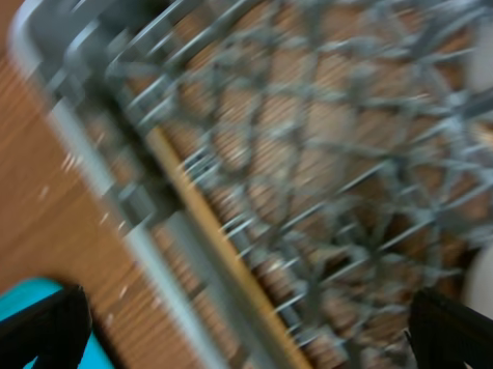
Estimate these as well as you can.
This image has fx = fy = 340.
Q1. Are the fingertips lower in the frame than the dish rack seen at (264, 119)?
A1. Yes.

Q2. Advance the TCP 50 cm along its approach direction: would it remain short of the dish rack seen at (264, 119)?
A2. No

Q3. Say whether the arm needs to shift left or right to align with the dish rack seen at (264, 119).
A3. I'd say right.

